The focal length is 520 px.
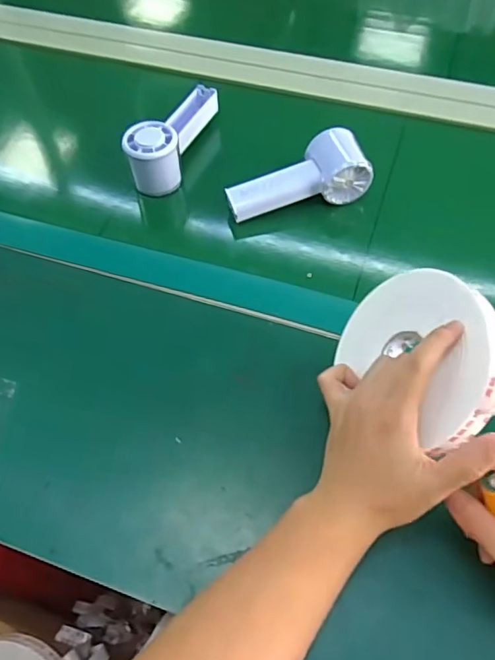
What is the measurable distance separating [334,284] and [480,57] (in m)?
0.74

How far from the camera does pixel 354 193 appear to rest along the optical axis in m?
0.56

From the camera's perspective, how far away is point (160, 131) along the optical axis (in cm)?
55.5

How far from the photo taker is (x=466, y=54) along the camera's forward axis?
0.96 metres

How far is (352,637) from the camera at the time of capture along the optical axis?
0.34 metres

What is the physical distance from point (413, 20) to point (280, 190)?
66.2 centimetres

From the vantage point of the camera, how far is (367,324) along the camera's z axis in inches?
16.34

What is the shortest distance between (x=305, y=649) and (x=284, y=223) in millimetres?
399

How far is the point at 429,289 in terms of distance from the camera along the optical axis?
0.37m

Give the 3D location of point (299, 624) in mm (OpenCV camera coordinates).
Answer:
(31, 176, 310)

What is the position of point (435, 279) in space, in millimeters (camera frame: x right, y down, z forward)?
(134, -36, 370)

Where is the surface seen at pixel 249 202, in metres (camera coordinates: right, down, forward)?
(0.002, -0.133, 0.541)

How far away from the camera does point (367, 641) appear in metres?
0.34

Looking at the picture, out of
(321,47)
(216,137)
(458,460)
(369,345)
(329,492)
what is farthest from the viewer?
(321,47)

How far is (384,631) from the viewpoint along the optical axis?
1.128 feet

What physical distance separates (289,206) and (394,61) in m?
0.66

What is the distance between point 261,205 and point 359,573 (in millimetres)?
359

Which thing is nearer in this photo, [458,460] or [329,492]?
[458,460]

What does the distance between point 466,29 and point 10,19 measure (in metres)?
0.85

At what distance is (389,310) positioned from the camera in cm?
39.9

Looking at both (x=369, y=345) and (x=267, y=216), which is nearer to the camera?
(x=369, y=345)

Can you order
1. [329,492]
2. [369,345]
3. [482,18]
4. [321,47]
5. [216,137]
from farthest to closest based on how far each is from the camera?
[321,47]
[482,18]
[216,137]
[369,345]
[329,492]

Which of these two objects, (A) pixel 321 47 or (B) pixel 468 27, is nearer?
(B) pixel 468 27
